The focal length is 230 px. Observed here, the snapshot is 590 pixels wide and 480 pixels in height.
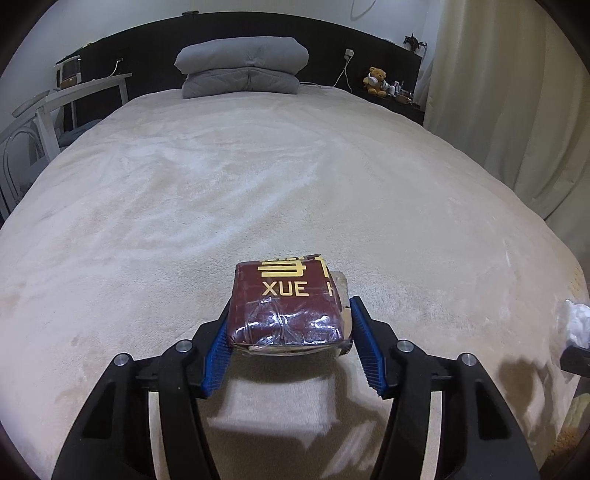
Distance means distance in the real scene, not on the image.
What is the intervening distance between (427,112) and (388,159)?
5.413 feet

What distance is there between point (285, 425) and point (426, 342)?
11.4 centimetres

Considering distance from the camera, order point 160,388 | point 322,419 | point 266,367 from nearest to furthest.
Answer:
point 160,388 → point 322,419 → point 266,367

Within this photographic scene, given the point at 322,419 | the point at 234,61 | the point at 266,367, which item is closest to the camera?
the point at 322,419

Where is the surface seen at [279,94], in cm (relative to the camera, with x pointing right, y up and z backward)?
(-7.7, 69.3, -87.3)

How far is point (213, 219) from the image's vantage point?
7.79 inches

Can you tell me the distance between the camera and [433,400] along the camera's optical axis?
4.18 inches

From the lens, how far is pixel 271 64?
2.874 feet

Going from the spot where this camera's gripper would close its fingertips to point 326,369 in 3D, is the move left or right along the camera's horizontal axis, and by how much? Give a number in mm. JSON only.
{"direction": "right", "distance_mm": 19}

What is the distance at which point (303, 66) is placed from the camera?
94.8 cm

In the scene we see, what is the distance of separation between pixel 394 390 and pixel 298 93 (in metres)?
1.30

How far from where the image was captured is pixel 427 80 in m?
1.36

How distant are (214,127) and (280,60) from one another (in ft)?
2.72

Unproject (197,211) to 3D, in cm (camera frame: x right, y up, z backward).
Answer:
(-9.5, 3.4, -20.4)

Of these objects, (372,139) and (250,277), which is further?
(372,139)

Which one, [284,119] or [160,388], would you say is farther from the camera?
[284,119]

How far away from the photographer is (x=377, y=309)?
6.06 inches

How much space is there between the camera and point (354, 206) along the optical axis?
23.7 centimetres

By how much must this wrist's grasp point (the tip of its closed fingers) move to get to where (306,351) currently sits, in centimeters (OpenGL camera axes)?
(0.5, -1.0, 4.0)

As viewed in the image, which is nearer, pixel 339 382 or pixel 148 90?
pixel 339 382

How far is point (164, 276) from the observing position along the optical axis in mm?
150

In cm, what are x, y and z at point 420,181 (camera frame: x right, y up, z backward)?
(21.1, 11.0, -33.4)

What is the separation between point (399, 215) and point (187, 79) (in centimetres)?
125.3

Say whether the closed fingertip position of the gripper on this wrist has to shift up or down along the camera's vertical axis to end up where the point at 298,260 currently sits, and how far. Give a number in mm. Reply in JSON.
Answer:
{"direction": "up", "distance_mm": 27}

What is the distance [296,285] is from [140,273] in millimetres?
128

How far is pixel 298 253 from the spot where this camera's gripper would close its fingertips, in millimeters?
58

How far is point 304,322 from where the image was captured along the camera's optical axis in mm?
94
